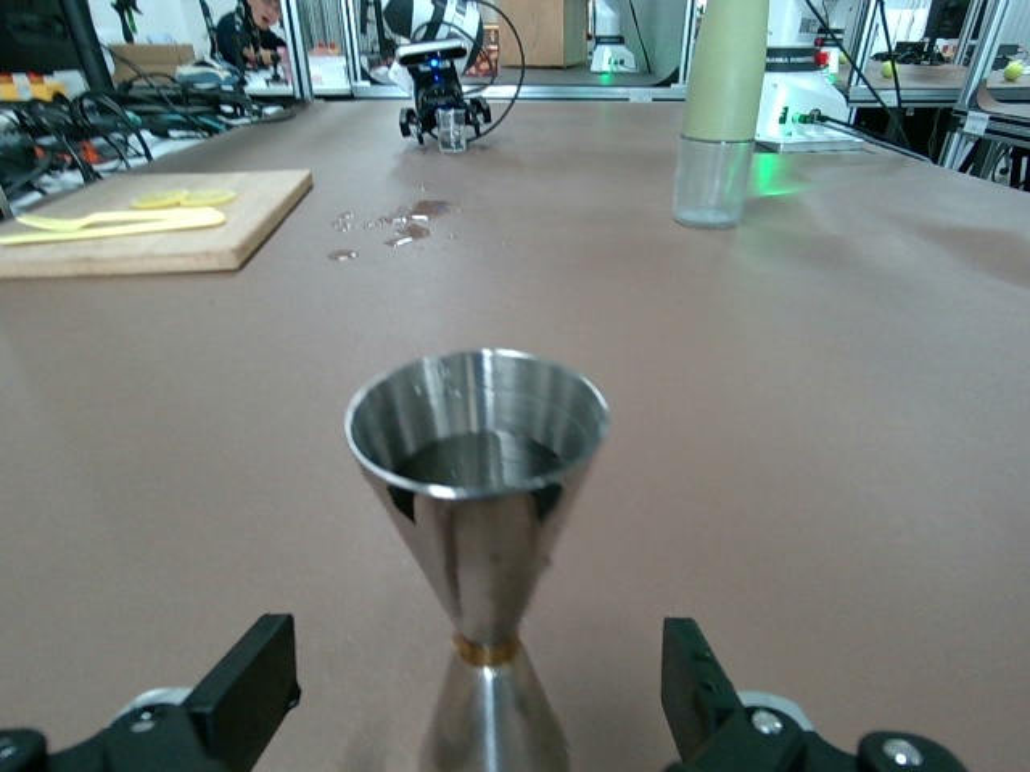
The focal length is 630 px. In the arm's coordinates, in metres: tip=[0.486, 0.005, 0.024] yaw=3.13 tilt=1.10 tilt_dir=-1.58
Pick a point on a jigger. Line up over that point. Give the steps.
Jigger: at (473, 443)
Spot straight below the gripper: (481, 627)
Gap right in the image ≈ 0.002 m
Gap up in the image ≈ 0.003 m
Image right, in the arm's axes = (cos(yaw), sin(yaw)) = (cos(3.13), sin(3.13)) = (-1.000, 0.012)
Image up, in the arm's axes = (-sin(yaw), cos(yaw)) = (-0.012, -1.000)
Move = gap right * image right + gap up * image up = 0.002 * (-1.000, 0.012) + 0.003 * (-0.012, -1.000) = (-0.002, -0.003) m
New position = tip + move = (0.486, 0.005) + (-0.002, -0.003) = (0.484, 0.002) m
Length of the move = sqrt((-0.002)^2 + (-0.003)^2) = 0.004 m
Lined up before the move (within 0.02 m)? 0.004 < 0.02, so yes
